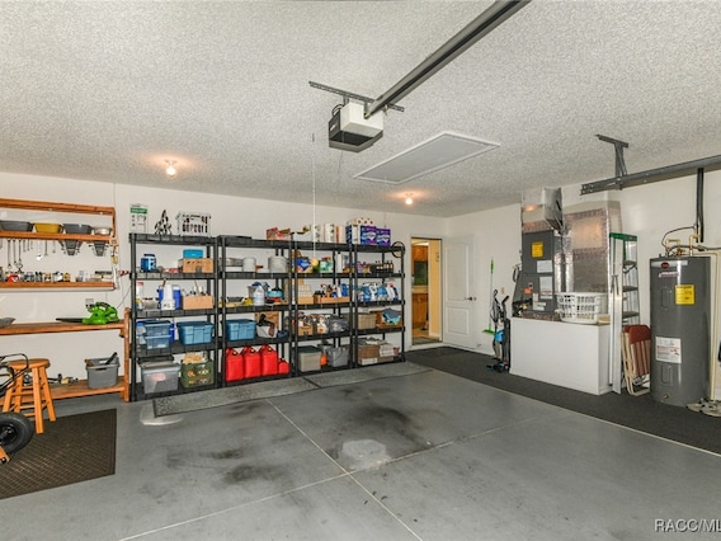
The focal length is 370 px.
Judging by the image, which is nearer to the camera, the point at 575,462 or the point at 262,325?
the point at 575,462

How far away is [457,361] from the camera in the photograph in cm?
625

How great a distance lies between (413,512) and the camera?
2.22 meters

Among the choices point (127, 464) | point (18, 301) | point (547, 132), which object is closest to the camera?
point (127, 464)

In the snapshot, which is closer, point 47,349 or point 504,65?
point 504,65

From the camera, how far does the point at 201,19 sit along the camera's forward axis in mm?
1720

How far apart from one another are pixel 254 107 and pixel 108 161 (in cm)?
216

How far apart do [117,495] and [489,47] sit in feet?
11.5

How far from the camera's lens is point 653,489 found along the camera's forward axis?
2.50 meters

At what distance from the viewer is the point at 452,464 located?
9.16ft

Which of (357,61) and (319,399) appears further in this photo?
(319,399)

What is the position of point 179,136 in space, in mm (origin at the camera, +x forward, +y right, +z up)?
(3160, -1588, 1172)

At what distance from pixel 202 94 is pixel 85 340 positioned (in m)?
3.69

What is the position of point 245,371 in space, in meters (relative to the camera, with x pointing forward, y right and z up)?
(4.82, -1.53, -1.33)

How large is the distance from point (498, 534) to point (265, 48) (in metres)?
2.92

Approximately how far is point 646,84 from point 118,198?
5.45 metres

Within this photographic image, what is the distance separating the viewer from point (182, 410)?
3793mm

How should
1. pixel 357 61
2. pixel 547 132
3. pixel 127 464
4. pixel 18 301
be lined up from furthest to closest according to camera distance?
1. pixel 18 301
2. pixel 547 132
3. pixel 127 464
4. pixel 357 61

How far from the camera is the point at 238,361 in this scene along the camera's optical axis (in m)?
4.78

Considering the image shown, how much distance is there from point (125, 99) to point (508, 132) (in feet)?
9.89

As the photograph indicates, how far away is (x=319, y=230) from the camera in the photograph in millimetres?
5821

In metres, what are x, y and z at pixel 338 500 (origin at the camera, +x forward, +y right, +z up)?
(2.31, -0.14, -1.44)

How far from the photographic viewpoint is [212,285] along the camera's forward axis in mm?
5085
